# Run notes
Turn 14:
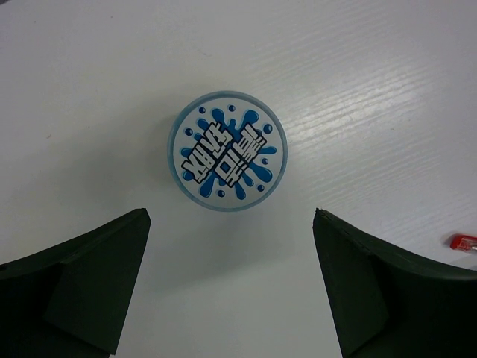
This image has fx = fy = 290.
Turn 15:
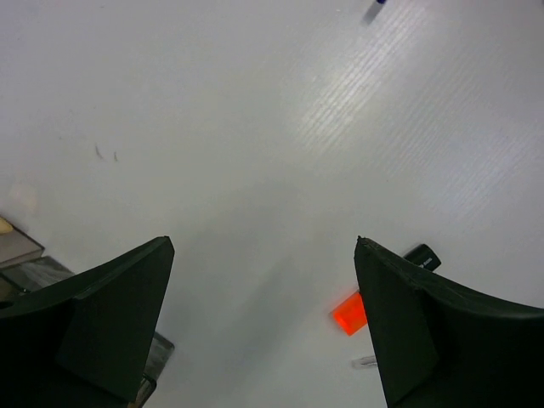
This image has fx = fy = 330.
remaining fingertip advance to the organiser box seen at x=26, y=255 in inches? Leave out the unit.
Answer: 2.9
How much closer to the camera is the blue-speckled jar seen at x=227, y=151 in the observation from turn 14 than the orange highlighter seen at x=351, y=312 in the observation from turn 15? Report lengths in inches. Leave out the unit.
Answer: 5.5
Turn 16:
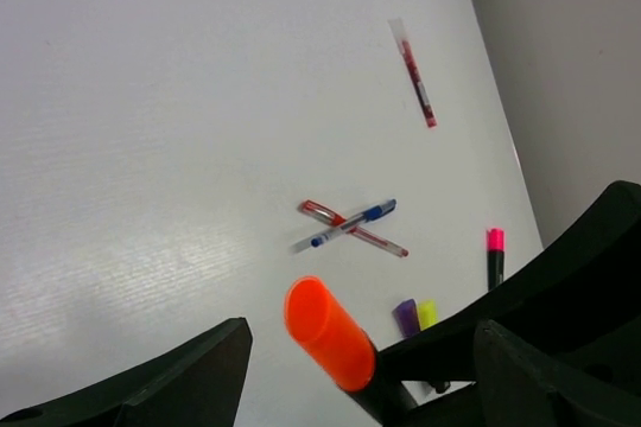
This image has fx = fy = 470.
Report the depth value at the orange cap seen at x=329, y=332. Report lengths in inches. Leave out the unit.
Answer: 5.2
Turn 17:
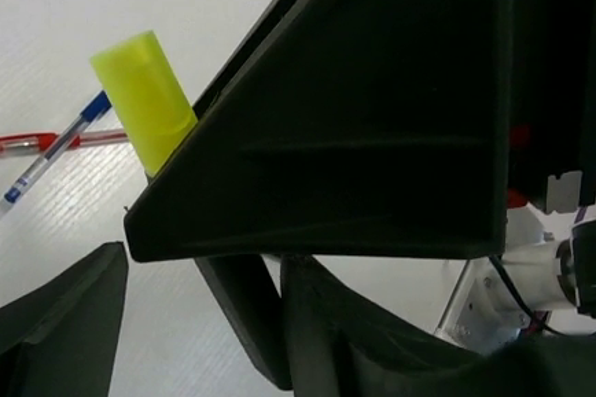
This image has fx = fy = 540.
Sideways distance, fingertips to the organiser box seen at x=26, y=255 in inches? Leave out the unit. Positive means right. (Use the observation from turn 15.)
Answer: -8.4
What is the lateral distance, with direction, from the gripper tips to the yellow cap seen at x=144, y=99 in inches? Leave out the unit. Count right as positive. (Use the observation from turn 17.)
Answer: -0.4
